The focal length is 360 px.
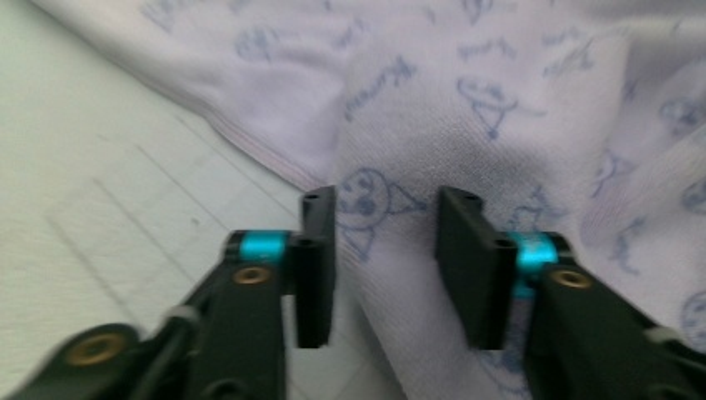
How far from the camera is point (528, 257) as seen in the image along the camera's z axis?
0.08m

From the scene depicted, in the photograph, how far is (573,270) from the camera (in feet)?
0.24

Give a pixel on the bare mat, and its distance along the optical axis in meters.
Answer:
(109,192), 0.135 meters

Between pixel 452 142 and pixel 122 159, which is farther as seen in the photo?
pixel 122 159

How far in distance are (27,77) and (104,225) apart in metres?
0.09

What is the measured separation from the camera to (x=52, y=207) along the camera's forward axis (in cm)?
13.2

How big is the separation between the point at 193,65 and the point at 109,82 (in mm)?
38

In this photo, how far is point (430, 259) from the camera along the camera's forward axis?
101mm

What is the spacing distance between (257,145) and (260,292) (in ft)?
0.29

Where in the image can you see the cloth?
(467, 125)

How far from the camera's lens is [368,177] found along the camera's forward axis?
0.334 feet

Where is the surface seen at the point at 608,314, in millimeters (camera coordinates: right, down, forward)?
(43, 19, 61)

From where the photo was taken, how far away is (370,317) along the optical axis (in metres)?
0.09

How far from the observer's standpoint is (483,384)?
8.7cm

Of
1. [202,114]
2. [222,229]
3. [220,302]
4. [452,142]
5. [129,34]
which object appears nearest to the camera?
[220,302]

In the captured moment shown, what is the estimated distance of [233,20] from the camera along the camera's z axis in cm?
17.8

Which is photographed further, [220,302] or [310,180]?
[310,180]

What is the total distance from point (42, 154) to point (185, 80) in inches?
2.47

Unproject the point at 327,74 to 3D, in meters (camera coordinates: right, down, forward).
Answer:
(-0.012, -0.056, 0.161)
